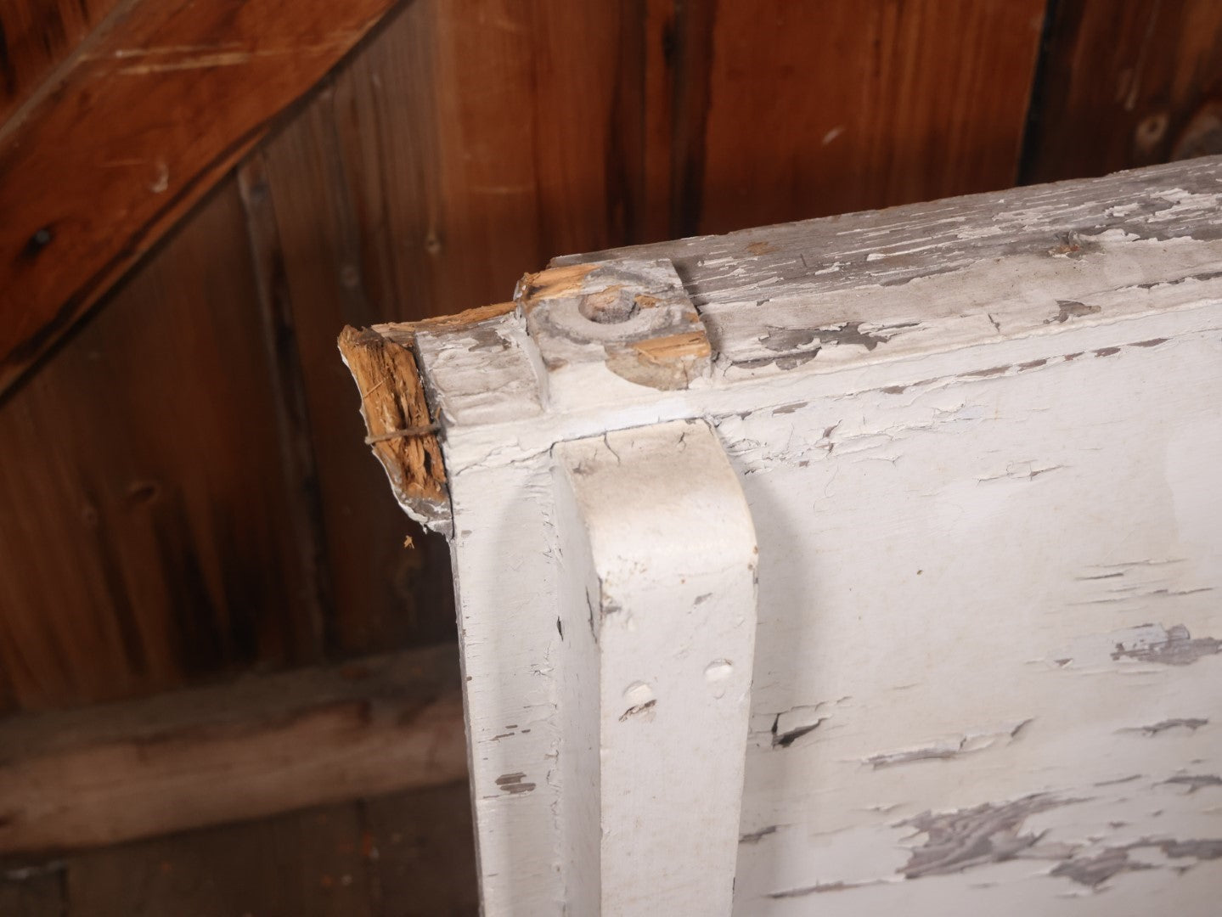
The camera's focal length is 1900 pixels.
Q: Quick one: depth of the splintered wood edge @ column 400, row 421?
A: In camera coordinates, the splintered wood edge @ column 400, row 421 has a depth of 25.4 in.
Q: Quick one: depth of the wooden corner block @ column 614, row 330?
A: In camera coordinates, the wooden corner block @ column 614, row 330 has a depth of 25.0 in.
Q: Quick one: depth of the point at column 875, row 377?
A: In camera coordinates, the point at column 875, row 377 has a depth of 25.2 in.
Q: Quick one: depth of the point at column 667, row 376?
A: In camera coordinates, the point at column 667, row 376 has a depth of 24.5 in.
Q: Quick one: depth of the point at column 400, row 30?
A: In camera coordinates, the point at column 400, row 30 has a depth of 37.7 in.
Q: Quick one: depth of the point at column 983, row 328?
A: In camera coordinates, the point at column 983, row 328 has a depth of 25.4 in.
